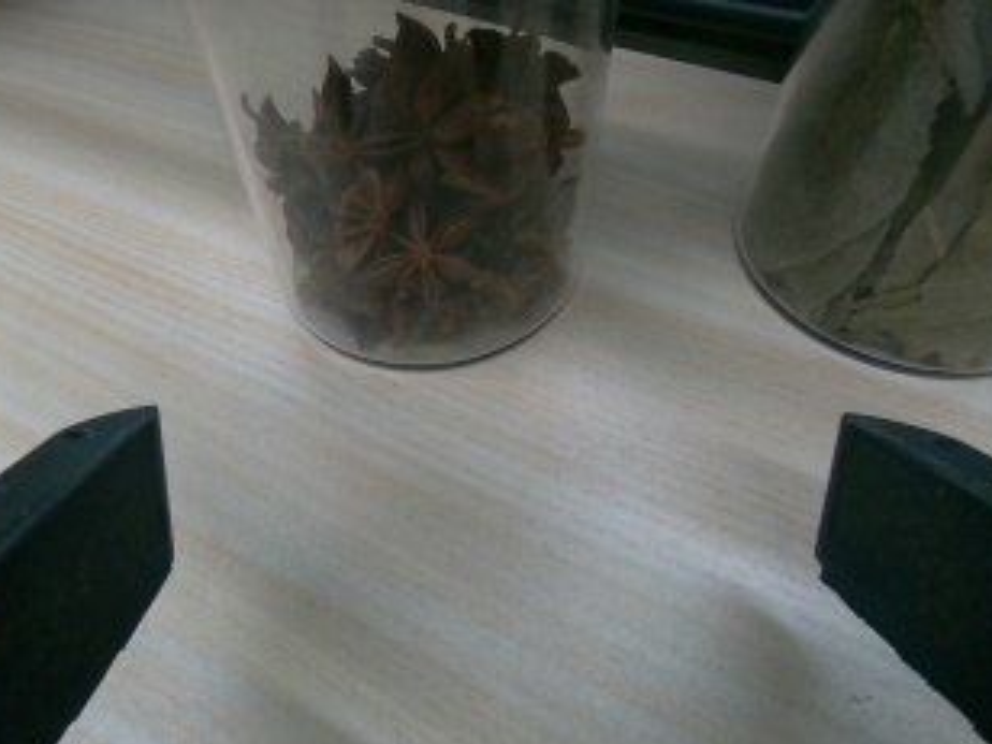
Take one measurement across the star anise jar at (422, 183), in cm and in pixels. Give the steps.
True size ≈ 5.7 cm
Endpoints: (243, 183), (581, 183)
Size in the image = 581 − 243 = 338 px
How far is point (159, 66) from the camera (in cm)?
20.7
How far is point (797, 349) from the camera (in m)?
0.133
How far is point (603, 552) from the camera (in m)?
0.113
